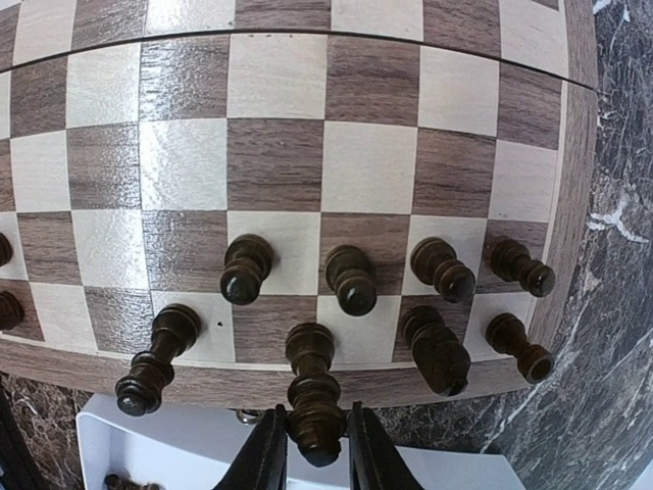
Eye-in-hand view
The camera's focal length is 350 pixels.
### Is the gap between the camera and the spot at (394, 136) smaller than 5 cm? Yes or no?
no

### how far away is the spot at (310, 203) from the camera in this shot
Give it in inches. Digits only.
4.4

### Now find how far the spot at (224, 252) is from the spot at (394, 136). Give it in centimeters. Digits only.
6.8

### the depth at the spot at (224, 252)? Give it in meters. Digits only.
0.115

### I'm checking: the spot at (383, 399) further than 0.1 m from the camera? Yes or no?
yes

